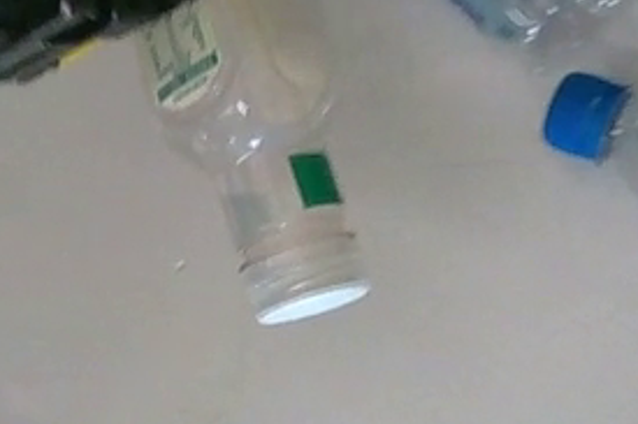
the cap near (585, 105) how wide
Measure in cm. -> I'd put it at 2.3 centimetres.
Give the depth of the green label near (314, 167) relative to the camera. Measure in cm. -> The depth is 29.2 centimetres.
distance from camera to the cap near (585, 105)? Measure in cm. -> About 32.2 centimetres.
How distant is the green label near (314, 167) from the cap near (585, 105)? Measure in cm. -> About 10.7 centimetres.
